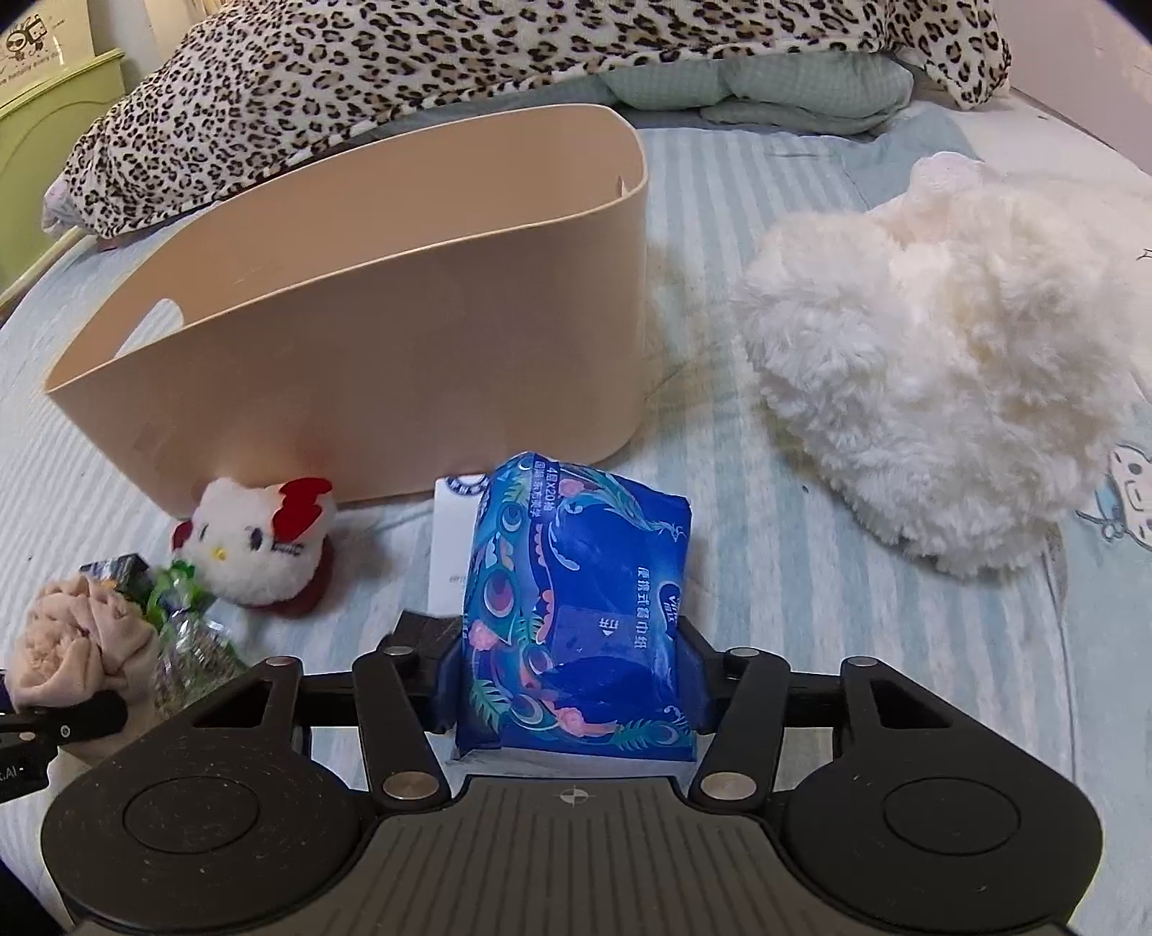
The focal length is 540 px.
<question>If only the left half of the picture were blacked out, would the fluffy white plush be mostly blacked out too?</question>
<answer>no</answer>
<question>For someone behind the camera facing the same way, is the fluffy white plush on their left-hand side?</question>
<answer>no</answer>
